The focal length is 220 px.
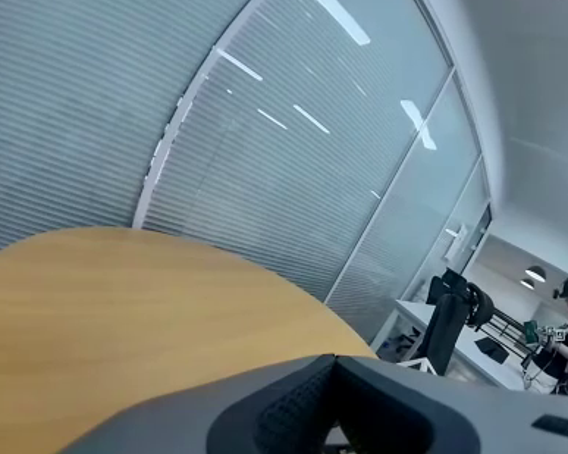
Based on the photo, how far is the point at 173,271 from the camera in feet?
1.98

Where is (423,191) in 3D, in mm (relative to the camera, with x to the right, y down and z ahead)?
(1005, -283, 1410)

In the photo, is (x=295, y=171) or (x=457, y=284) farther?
(x=457, y=284)

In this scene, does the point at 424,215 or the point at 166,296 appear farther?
the point at 424,215

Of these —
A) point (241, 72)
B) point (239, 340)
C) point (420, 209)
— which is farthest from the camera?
point (420, 209)

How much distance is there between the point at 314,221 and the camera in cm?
110.6

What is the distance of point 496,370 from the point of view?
73.1cm

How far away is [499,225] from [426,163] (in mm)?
2893

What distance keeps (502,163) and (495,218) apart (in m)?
1.19

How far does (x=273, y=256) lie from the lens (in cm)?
108.0

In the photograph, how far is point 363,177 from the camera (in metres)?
1.12

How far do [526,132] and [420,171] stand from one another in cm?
226.1

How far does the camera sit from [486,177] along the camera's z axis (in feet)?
6.09

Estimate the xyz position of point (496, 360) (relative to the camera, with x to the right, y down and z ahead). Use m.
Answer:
(1.350, 0.873, 0.859)

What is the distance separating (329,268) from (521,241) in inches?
140.42

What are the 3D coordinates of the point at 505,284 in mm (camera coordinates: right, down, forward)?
(4734, 1173, 3178)

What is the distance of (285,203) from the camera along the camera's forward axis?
1.00 meters

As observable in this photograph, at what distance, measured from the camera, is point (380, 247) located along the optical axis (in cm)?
142.9

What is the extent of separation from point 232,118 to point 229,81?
0.13m

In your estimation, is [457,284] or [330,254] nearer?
[330,254]

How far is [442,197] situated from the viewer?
1.57m

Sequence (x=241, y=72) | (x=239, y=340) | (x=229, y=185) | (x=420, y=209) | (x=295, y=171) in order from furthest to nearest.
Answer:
1. (x=420, y=209)
2. (x=295, y=171)
3. (x=229, y=185)
4. (x=241, y=72)
5. (x=239, y=340)

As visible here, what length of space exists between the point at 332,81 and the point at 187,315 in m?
0.97
